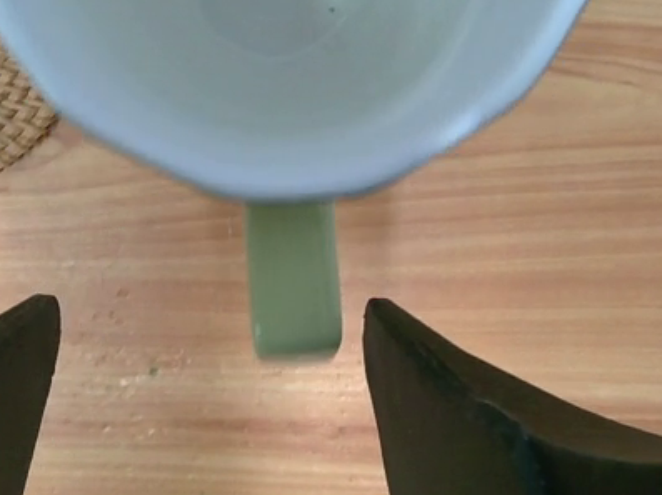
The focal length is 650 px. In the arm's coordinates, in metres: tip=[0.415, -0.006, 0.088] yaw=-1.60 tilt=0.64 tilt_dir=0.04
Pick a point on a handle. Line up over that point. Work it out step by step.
Handle: pixel (295, 295)
Spot straight below the gripper: (228, 240)
Offset right in the image ≈ 0.017 m
Offset up in the image ≈ 0.018 m, after correcting for the viewing angle (in raw pixels, the point is below the landing spot)
Image right, in the arm's axes = (cos(yaw), sin(yaw)) = (cos(-1.60), sin(-1.60)) = (-0.029, -1.000)
Image up, in the arm's axes = (-sin(yaw), cos(yaw)) = (1.000, -0.029)
Move = offset right · image right + offset up · image up = 0.017 · (-0.029, -1.000) + 0.018 · (1.000, -0.029) = (0.018, -0.018) m
Target = tip + move = (0.415, -0.006) + (0.018, -0.018) = (0.433, -0.024) m
Distance to move = √(0.018² + (-0.018)²) = 0.025 m
Lined up before the move (within 0.02 m)? 0.025 ≥ 0.02, so no
